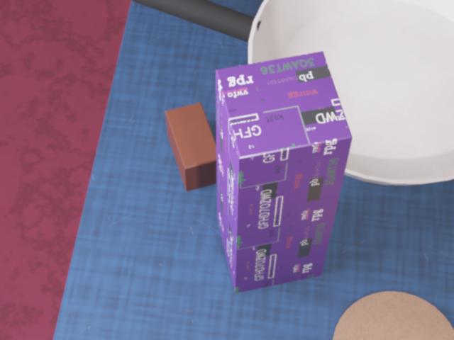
(1) How far does the camera sit from the box @ [278, 168] (millimetres)?
Solution: 552
(2) Could you estimate how far the block @ [192, 146] is from the camera (millimetres)?
Solution: 724
(3) At what distance from the camera does the point at [423, 117] appear (millimetres)?
Solution: 779
(4) If I'm looking through this camera, how far away is the point at [334, 235] (millimetres)?
Solution: 729
(5) So how far is the box @ [278, 168] from the block @ [192, 146] (millimetres)?
Solution: 182
(6) how much deeper in the frame is the point at [352, 335] than the point at [267, 207]
(Unit: millimetres)
Solution: 90
